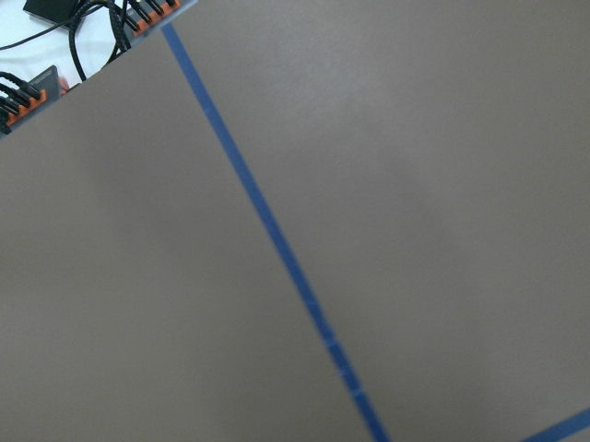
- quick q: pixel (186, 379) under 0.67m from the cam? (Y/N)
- Y
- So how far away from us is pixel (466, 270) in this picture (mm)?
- 289mm
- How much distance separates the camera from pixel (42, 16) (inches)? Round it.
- 19in
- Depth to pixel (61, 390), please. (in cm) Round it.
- 34cm
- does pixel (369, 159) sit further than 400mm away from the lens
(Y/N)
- N
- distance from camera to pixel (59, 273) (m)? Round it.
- 0.35m
